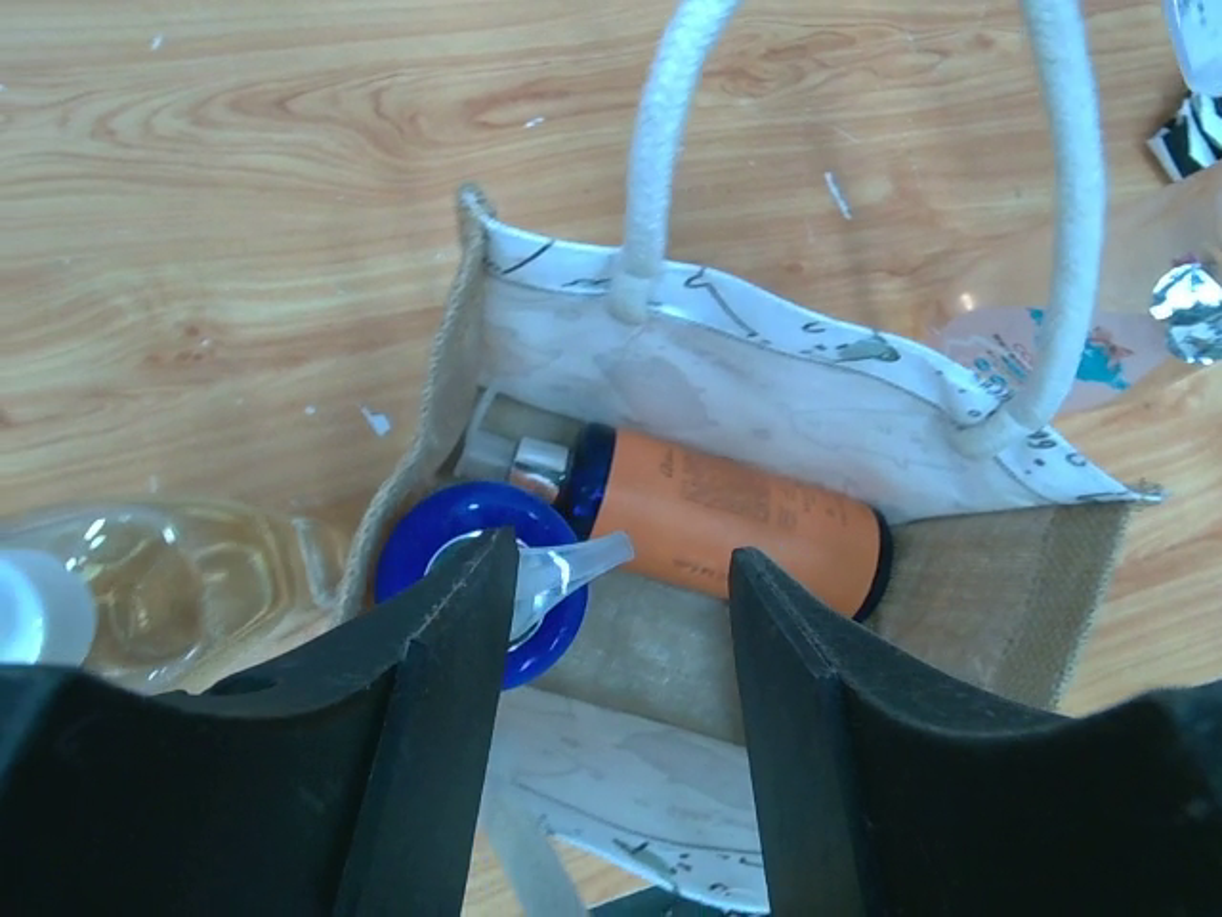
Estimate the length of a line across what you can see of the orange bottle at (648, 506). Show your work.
Physical size ≈ 17.9 cm
Edges: (464, 452), (887, 576)
Apparent size = √((887 - 464)² + (576 - 452)²) = 441 px
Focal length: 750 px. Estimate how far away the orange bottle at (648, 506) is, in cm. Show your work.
Depth = focal length × physical size / apparent size = 750 × 17.9 / 441 = 30.4 cm
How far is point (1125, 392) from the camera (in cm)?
28.8
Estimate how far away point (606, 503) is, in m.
0.284
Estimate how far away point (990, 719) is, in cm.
6.7
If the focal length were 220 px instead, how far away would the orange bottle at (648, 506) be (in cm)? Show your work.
Depth = focal length × physical size / apparent size = 220 × 17.9 / 441 = 8.9 cm
